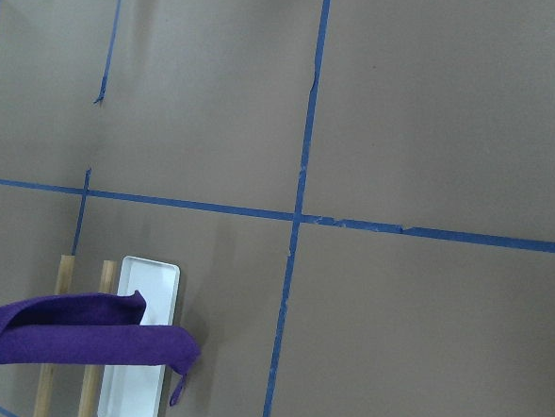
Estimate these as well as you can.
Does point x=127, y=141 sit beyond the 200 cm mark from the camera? no
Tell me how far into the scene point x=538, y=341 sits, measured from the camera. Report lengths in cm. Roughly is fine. 40
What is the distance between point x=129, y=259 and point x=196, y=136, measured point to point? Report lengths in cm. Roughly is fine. 21
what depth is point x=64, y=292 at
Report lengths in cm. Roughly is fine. 53
